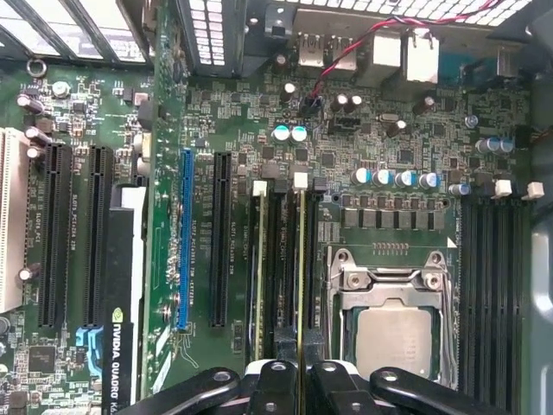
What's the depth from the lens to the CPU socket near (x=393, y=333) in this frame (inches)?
7.3 inches.
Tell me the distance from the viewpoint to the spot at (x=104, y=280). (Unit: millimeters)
173 millimeters.
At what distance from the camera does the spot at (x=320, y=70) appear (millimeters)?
178 millimeters.
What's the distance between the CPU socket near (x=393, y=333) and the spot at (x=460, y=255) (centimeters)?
6.2 centimeters.
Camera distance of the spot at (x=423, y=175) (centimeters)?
19.5 centimeters.
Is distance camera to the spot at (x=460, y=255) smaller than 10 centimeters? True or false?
False.
